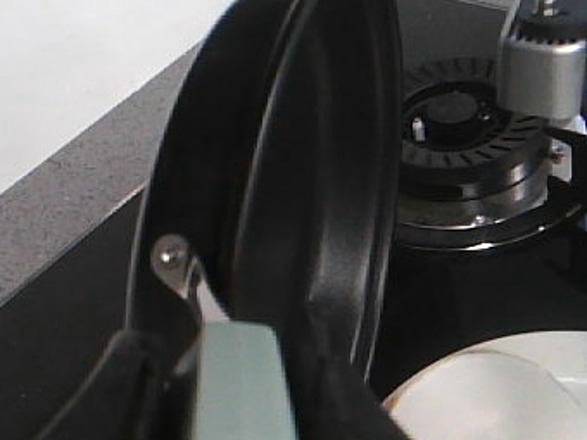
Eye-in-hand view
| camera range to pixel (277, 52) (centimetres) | 17.1 |
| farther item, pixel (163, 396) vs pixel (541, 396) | pixel (541, 396) |
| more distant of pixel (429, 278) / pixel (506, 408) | pixel (429, 278) |
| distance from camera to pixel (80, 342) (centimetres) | 50.2 |
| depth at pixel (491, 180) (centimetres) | 49.2 |
